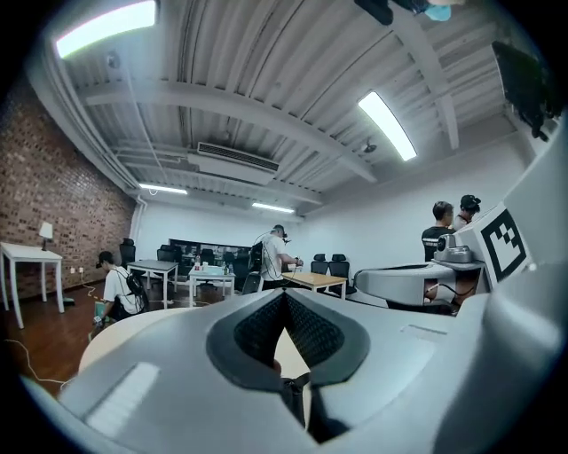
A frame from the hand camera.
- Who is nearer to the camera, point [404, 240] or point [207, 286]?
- point [404, 240]
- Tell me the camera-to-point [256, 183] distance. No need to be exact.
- 10 ft
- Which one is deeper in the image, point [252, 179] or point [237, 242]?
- point [237, 242]
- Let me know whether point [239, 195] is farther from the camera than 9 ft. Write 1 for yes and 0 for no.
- 1
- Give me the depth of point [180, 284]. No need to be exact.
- 10 ft
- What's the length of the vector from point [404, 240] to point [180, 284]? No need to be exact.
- 18 ft
